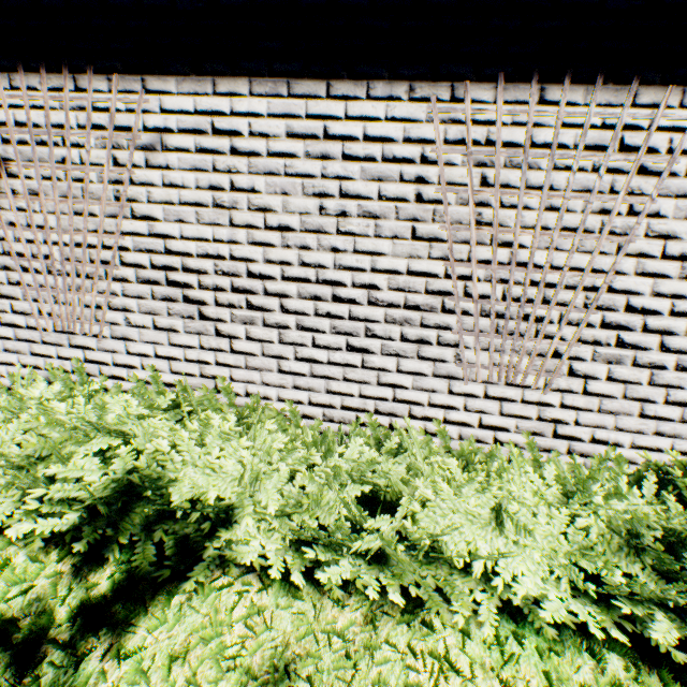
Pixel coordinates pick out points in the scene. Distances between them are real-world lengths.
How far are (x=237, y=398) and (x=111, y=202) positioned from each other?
68.3 inches

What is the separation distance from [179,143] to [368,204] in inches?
54.4

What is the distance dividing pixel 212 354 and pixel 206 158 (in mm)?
1407

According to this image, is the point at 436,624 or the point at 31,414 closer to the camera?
the point at 436,624

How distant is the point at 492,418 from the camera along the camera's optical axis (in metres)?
2.49

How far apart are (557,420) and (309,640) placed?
2109mm

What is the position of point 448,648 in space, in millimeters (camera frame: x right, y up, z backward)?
(557, -1625, -1828)

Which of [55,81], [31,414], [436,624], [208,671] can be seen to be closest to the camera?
[208,671]

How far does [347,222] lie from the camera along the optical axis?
7.68ft

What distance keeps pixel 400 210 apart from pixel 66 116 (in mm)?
2444

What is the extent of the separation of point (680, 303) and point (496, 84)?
178 centimetres

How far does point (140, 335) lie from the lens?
2742 mm

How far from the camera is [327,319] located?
8.21ft

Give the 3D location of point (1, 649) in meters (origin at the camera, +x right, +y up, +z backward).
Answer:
(-1.88, -1.68, -1.88)

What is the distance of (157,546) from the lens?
2.15 meters

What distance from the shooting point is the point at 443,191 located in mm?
2189

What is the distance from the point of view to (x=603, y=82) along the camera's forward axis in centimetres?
198

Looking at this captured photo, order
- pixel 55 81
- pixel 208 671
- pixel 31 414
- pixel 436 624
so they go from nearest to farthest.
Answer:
pixel 208 671
pixel 436 624
pixel 31 414
pixel 55 81

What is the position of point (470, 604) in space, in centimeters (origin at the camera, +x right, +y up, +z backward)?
(65, -133, -175)

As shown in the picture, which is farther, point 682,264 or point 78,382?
point 78,382

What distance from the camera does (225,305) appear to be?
2588mm

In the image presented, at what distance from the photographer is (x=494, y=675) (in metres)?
1.80

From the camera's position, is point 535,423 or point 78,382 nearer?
point 535,423
